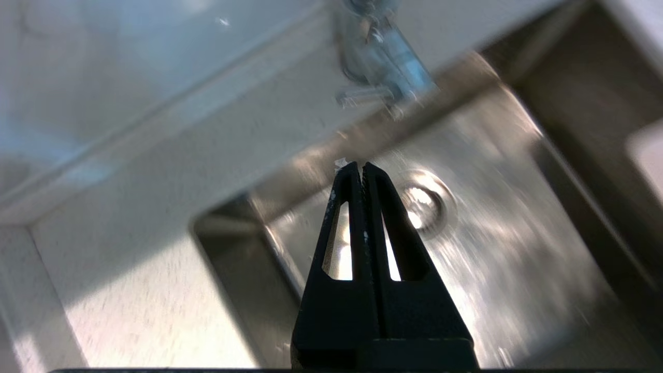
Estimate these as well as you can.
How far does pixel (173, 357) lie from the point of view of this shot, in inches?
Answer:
12 in
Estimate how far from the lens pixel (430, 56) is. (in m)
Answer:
0.34 m
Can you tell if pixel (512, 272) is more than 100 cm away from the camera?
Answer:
no
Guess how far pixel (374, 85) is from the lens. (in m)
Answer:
0.30 m
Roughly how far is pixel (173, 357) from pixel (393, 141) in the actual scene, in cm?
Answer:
44 cm
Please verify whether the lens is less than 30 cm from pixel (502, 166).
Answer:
no
